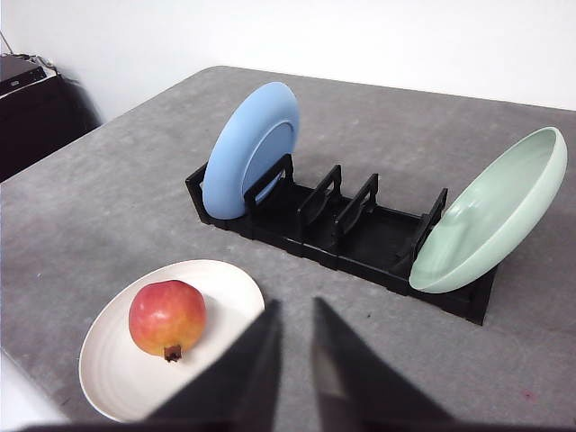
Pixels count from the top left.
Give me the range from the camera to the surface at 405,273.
17.9 inches.

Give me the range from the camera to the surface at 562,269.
17.9 inches.

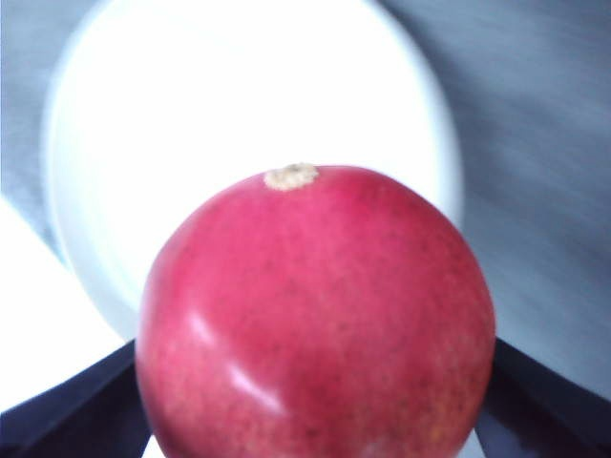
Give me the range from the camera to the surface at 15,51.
9.7 inches.

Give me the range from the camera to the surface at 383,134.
7.5 inches.

